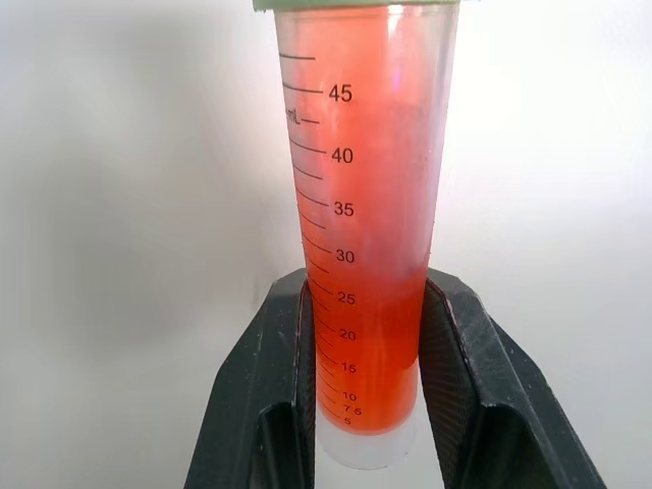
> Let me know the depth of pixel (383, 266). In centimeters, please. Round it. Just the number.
7
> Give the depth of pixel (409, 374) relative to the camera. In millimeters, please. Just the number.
89
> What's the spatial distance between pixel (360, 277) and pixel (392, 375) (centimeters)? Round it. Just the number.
3
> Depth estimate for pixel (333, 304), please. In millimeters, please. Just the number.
77
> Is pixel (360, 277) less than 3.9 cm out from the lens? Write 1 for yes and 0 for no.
0
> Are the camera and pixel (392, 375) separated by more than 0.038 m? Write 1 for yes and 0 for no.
1
